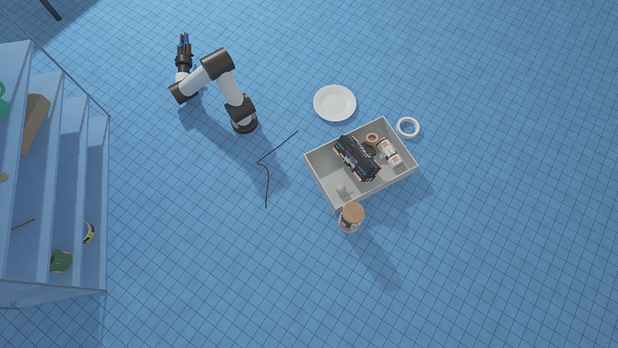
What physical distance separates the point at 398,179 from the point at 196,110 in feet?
3.048

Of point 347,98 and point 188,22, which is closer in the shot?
point 347,98

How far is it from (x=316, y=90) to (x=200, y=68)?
0.524 metres

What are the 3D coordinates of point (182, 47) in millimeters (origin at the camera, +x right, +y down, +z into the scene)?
(-565, -562, 1531)

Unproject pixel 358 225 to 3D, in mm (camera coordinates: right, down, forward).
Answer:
(176, 184, 1227)

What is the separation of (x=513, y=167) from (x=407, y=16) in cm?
90.0

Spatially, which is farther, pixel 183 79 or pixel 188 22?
pixel 188 22

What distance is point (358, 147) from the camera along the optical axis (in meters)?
1.343

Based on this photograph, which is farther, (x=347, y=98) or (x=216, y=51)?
(x=347, y=98)

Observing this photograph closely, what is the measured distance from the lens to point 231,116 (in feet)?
4.559

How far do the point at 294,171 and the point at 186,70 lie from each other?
0.645 m

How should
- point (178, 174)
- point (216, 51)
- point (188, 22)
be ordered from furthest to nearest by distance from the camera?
point (188, 22) → point (178, 174) → point (216, 51)

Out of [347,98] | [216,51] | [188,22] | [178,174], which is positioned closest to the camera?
[216,51]

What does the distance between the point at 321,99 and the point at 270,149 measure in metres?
0.335

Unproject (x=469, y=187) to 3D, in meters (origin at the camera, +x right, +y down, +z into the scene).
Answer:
(0.655, 0.055, 1.401)

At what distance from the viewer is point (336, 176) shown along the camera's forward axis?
1.414 meters

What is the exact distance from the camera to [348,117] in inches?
59.10

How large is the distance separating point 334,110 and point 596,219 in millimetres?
1133

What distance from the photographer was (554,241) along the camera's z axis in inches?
51.96

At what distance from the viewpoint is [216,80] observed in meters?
1.286

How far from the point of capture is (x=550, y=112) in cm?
153.5

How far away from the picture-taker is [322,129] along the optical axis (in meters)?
1.499

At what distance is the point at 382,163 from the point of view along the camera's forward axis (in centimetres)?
143.6
